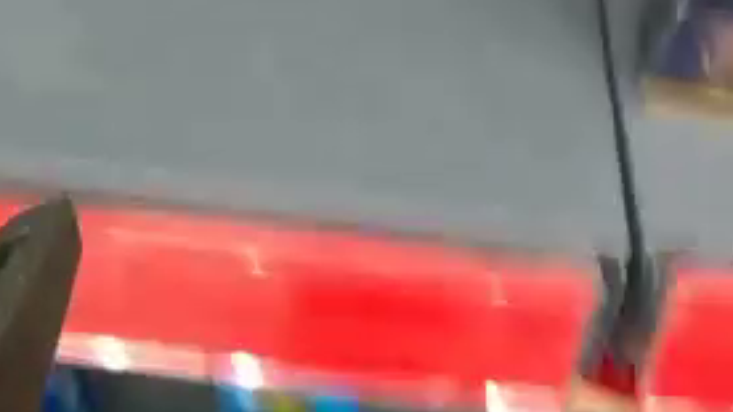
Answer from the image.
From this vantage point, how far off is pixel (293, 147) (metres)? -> I'd say 0.225 m.
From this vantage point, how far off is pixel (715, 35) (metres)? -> I'd say 0.221 m.
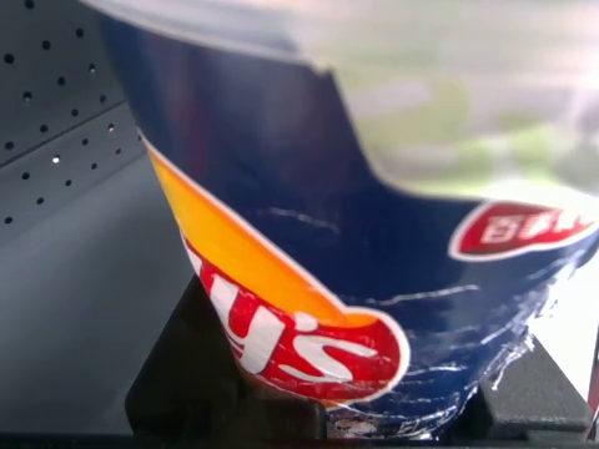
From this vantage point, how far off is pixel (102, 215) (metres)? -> I'd say 0.295 m.
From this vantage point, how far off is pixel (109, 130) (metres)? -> I'd say 0.288 m.
